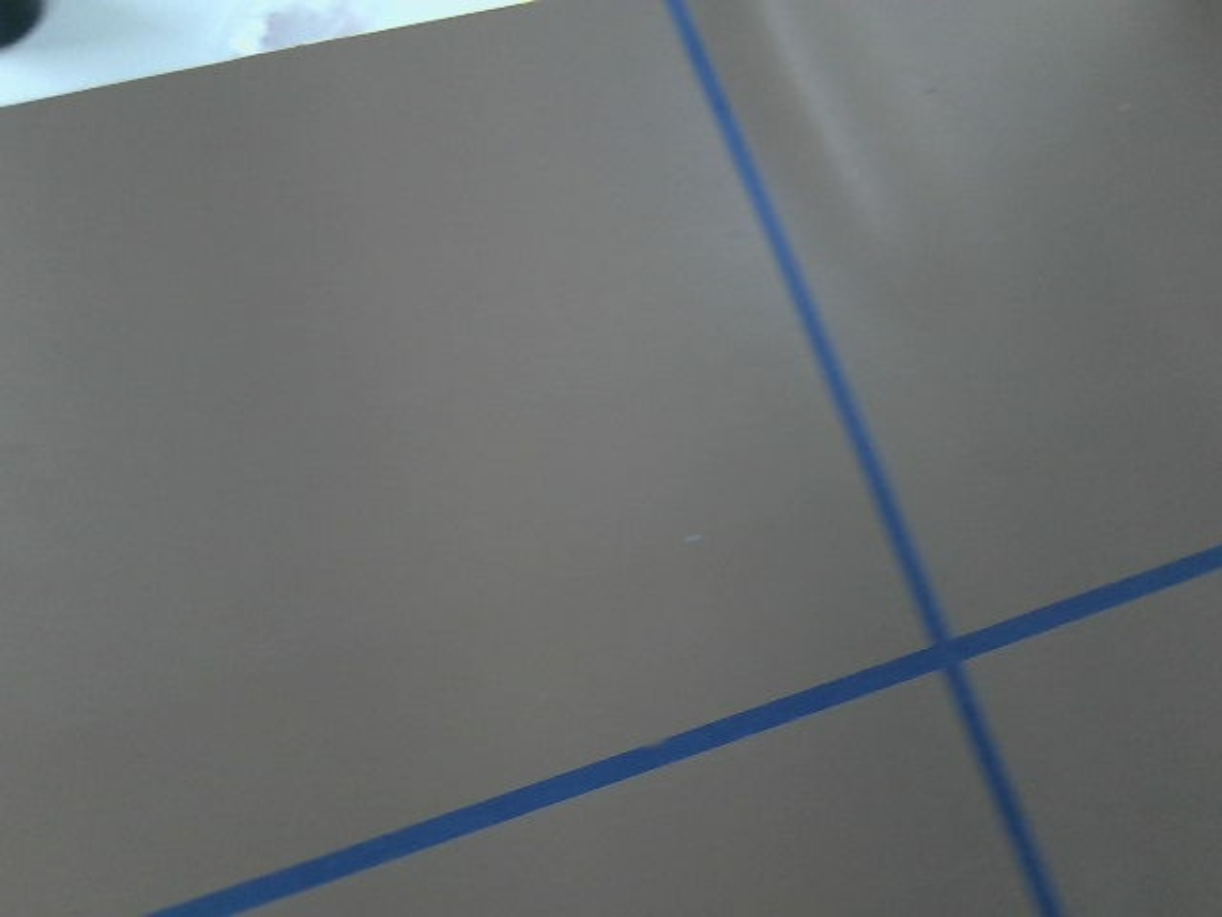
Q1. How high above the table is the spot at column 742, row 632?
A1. It's 0.000 m up.

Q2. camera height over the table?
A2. It's 0.382 m up.

